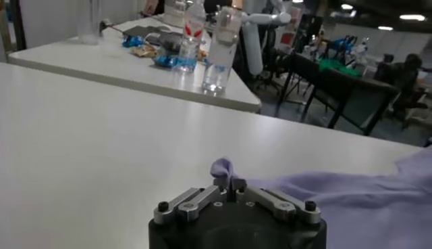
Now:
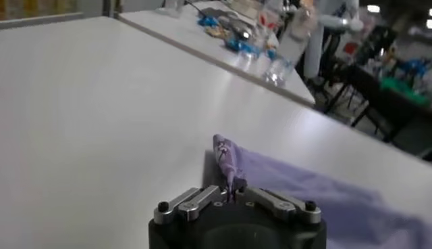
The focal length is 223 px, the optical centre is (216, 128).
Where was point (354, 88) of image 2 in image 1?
[298, 74]
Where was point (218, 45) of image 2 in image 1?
[147, 66]
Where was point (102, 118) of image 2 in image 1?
out of view
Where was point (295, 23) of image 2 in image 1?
[218, 28]
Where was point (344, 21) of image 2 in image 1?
[274, 17]
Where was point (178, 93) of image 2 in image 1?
[89, 141]
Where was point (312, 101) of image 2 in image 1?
[257, 103]
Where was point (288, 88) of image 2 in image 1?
[228, 96]
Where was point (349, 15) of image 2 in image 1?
[277, 10]
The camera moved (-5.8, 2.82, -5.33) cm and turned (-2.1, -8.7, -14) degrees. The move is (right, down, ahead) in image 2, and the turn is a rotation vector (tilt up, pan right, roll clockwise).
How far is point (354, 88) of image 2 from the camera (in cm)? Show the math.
In image 1: (298, 74)
Lens distortion: small
Corrected for the turn = (298, 74) rotated by (2.1, 8.7, 14) degrees = (353, 89)
Shift in x = 353 − 354 = -1 px, too small to triangulate
Estimated depth ≈ 264.7 cm
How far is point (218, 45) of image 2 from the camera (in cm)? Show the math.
In image 1: (147, 66)
Lens distortion: small
Corrected for the turn = (147, 66) rotated by (2.1, 8.7, 14) degrees = (199, 49)
Shift in x = 199 − 218 = -19 px
Pixels from centre = 199 − 216 = -17 px
Depth = (focal length × move right − pixels from centre × move ahead) / shift = (223 × (-5.8) − (-17) × (-5.33)) / (-19) = (-1293.4 − 90.61) / (-19) = -1384.01 / (-19) = 72.8 cm
